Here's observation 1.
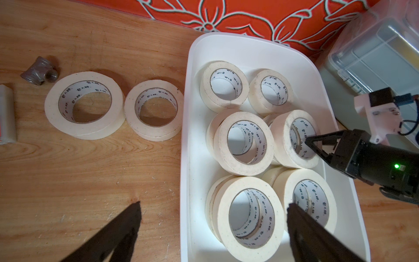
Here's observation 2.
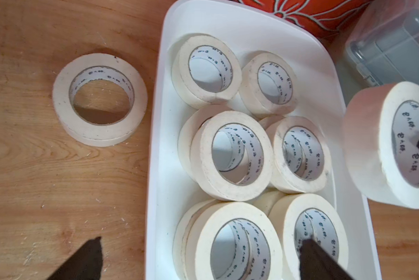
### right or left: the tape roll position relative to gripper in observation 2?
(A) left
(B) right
(B) right

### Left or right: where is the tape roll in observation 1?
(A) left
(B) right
(A) left

